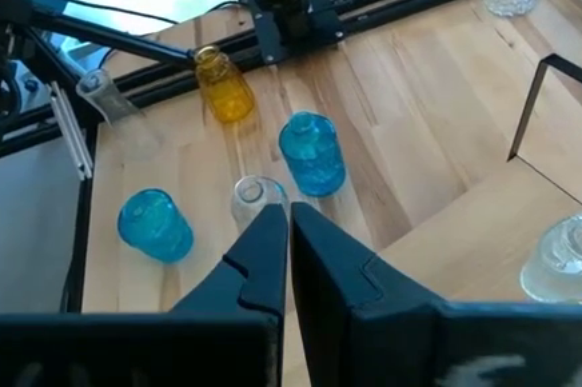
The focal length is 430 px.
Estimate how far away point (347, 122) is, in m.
0.57
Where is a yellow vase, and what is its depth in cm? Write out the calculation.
Pixel: (226, 91)
Edge pixels: (200, 50), (241, 118)
Size in the image = sqrt((241 - 200)^2 + (118 - 50)^2) = 79 px
True size: about 11.3 cm
Depth = focal length * true size / size in the image = 430 * 11.3 / 79 = 61.5 cm
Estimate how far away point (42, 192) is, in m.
1.91
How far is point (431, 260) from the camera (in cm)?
39.7
